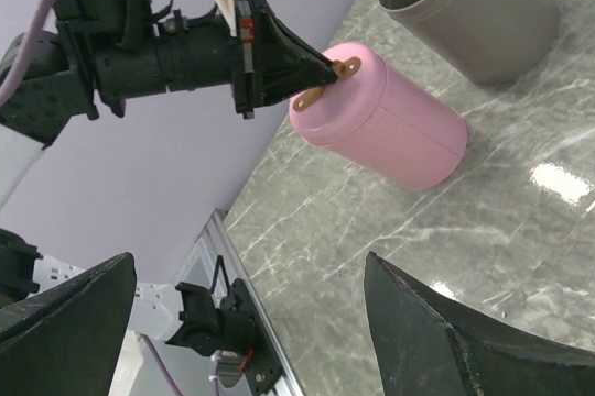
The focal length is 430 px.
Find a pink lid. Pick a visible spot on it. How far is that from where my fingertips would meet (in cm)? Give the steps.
Where the fingertips would meet: at (247, 263), depth ≈ 14.9 cm
Pink lid: at (348, 102), depth ≈ 39.7 cm
Forward = object depth − fingertip depth = 39.7 − 14.9 = 24.8 cm
Right of the fingertips ≈ 8.4 cm
Down from the fingertips ≈ -11.7 cm
Straight-line distance = √(forward² + right² + down²) = √(24.8² + 8.4² + (-11.7)²) = 28.7 cm
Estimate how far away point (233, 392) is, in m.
0.687
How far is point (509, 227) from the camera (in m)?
0.414
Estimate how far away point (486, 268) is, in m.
0.421
